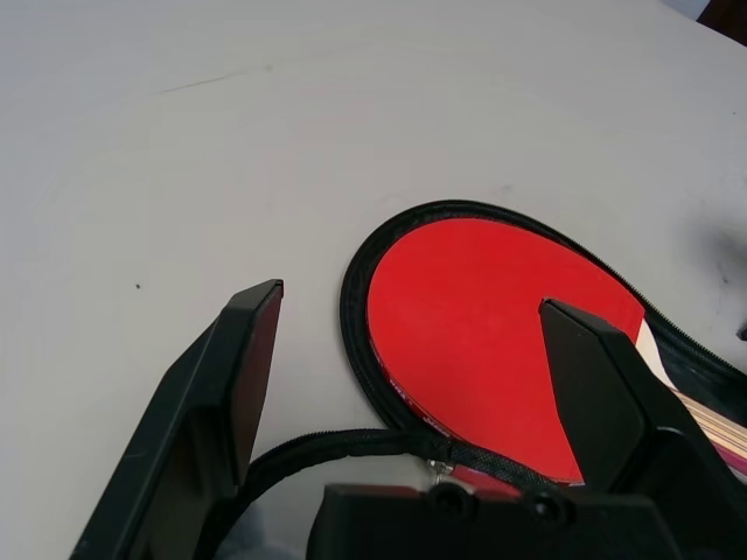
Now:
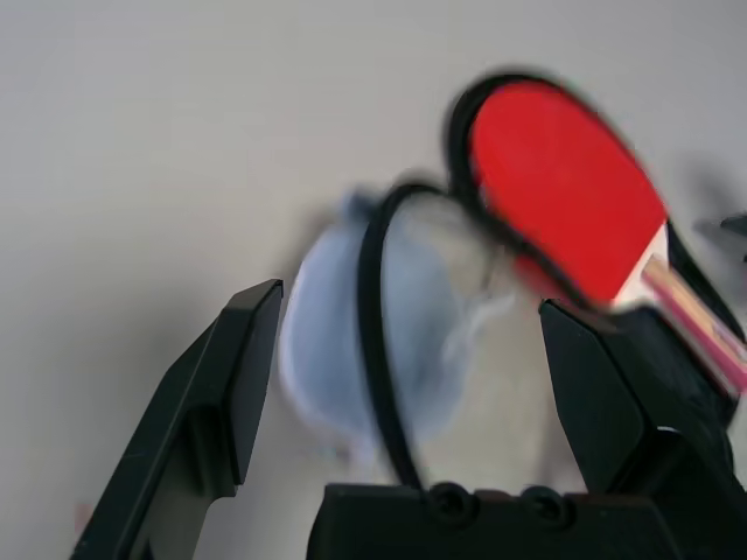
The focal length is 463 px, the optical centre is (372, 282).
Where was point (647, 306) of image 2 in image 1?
hidden
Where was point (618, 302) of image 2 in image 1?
hidden
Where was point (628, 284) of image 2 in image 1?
hidden
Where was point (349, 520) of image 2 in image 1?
on the gripper
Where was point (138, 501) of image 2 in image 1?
on the gripper
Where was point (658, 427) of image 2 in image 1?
on the gripper
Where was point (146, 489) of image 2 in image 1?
on the gripper
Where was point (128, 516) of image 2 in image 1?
on the gripper
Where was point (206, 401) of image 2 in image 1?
on the gripper
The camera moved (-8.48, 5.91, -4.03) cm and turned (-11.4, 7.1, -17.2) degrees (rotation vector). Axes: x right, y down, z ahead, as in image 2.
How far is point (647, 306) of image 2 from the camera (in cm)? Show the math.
In image 1: hidden, so can't triangulate
Estimated depth ≈ 28.4 cm
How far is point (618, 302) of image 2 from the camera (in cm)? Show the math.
In image 1: hidden, so can't triangulate
Estimated depth ≈ 27.4 cm
